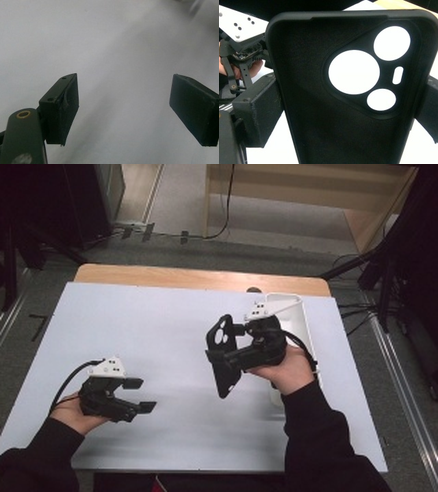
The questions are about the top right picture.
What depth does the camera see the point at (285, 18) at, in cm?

7 cm

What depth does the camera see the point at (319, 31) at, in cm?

7 cm

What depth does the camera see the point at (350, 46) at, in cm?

7 cm

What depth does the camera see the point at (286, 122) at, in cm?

30 cm

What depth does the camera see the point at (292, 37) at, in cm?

7 cm

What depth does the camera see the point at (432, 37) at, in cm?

7 cm

